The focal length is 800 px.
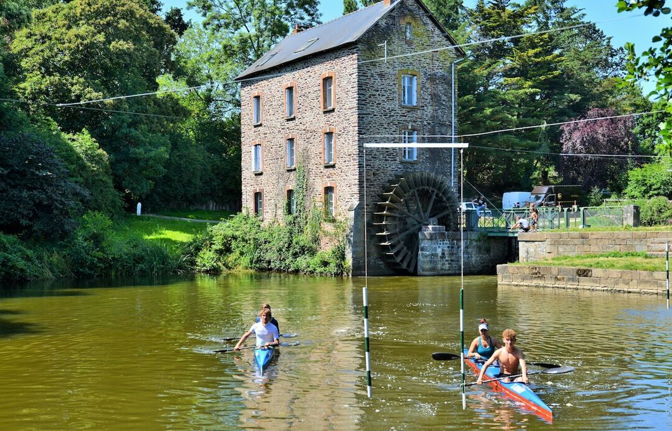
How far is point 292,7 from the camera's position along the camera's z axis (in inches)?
2280

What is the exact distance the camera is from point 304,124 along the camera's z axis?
1578 inches

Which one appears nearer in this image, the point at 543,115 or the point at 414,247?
the point at 414,247

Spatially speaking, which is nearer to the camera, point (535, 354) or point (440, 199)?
point (535, 354)

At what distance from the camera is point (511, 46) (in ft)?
200

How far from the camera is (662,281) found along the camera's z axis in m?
24.8

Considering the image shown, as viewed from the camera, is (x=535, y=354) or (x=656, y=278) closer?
(x=535, y=354)

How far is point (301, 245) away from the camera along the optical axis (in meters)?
38.7

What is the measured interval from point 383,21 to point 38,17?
2168 cm

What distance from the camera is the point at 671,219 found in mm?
34642

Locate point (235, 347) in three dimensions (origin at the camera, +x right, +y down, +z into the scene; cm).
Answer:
(-193, 253, 1535)

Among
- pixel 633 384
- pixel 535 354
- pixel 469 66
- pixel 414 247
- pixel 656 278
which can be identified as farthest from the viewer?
pixel 469 66

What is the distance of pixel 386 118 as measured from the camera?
123ft

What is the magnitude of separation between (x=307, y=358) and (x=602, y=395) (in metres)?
5.70

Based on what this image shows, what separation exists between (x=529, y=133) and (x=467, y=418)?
5073cm

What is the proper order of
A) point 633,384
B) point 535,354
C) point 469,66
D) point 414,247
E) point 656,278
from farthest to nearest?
1. point 469,66
2. point 414,247
3. point 656,278
4. point 535,354
5. point 633,384

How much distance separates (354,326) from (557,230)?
16.0 m

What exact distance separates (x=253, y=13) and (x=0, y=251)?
30152 mm

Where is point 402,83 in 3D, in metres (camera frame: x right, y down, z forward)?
(3.15, -6.30, 38.17)

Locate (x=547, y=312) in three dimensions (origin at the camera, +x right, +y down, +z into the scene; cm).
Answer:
(575, 263, 2169)

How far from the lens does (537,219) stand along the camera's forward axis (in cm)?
3500

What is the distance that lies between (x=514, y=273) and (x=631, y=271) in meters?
5.21

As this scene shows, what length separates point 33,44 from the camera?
45251 mm
